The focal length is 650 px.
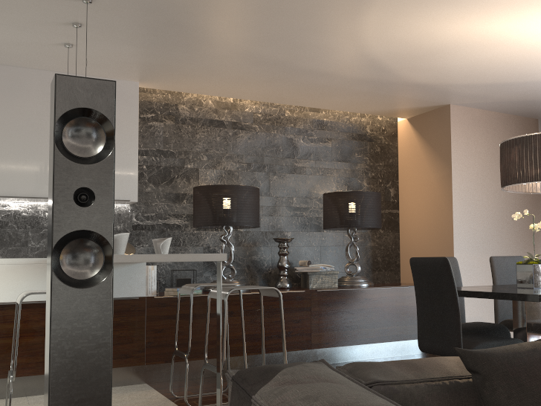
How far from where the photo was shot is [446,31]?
4348 millimetres

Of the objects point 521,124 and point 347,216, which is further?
point 521,124

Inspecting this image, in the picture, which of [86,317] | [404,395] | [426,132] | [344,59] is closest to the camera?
[86,317]

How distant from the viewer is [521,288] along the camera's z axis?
12.6 ft

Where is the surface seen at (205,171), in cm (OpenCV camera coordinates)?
(-60, -30, 640)

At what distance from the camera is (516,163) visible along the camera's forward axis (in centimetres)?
395

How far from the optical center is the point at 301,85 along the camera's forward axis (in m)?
5.83

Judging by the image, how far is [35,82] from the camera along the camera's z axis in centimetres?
558

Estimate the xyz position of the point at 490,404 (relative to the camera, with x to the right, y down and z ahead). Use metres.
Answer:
(0.52, 0.48, 1.49)

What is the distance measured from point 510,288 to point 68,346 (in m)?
3.40

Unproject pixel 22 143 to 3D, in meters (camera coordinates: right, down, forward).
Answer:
(-1.91, -0.46, 5.51)

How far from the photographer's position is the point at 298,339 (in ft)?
19.2

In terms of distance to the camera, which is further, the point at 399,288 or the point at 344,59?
the point at 399,288

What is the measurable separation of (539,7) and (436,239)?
10.2 feet

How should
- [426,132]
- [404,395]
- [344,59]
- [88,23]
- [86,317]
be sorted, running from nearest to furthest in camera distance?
[86,317] → [404,395] → [88,23] → [344,59] → [426,132]

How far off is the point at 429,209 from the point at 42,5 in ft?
13.4

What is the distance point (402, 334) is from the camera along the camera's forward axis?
627cm

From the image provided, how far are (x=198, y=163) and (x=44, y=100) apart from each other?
143 centimetres

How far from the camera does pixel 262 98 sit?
20.8ft

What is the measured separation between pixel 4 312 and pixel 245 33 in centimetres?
263

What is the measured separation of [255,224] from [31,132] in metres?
1.92

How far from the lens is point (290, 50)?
4886mm

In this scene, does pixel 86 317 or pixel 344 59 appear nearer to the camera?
pixel 86 317
